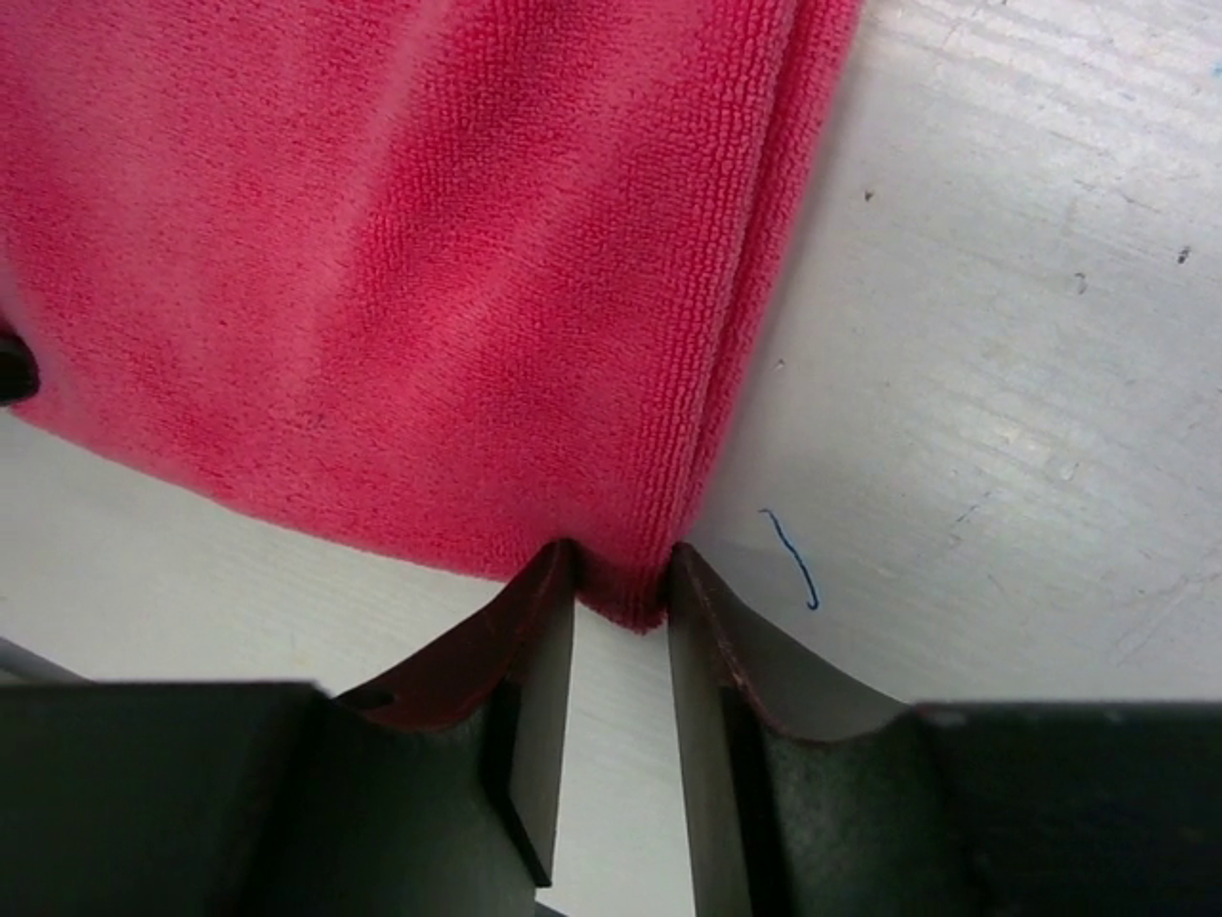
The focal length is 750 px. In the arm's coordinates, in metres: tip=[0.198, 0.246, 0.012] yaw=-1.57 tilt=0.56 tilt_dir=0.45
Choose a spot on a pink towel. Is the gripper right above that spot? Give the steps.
Pink towel: at (405, 277)
Going straight down, the gripper lands at: (619, 560)
Error right in the picture: about -0.037 m
Error up in the picture: about 0.054 m
Picture right, in the arm's axes = (cos(yaw), sin(yaw)) = (cos(-1.57), sin(-1.57)) = (0.001, -1.000)
Picture up, in the arm's axes = (-sin(yaw), cos(yaw)) = (1.000, 0.001)
Move = error right * picture right + error up * picture up = -0.037 * (0.001, -1.000) + 0.054 * (1.000, 0.001) = (0.054, 0.037) m
Target = tip + move = (0.198, 0.246) + (0.054, 0.037) = (0.252, 0.283) m
Length of the move = sqrt(0.054^2 + 0.037^2) = 0.065 m
Lined up (within 0.02 m)? 0.065 >= 0.02, so no
